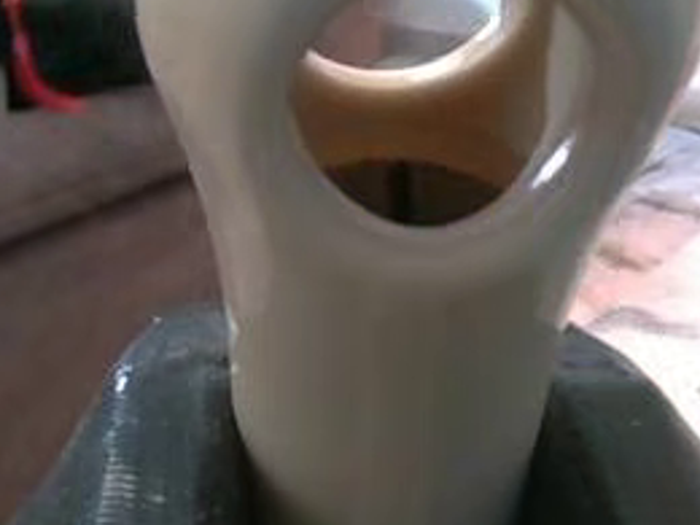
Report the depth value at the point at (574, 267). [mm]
67mm
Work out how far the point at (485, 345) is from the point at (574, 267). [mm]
8mm
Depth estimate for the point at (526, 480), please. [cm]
7.6cm
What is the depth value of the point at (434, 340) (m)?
0.062m
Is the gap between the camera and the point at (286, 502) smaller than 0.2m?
yes
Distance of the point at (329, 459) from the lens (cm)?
6.8cm
